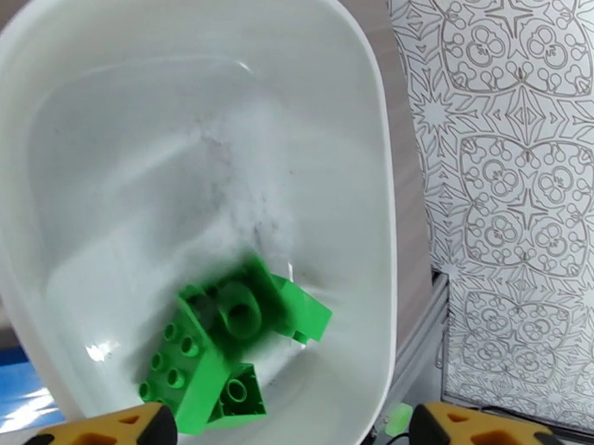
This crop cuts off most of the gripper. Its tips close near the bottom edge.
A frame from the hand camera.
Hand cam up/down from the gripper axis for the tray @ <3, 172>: up
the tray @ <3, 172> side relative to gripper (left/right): left
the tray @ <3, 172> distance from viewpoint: 10.0 centimeters
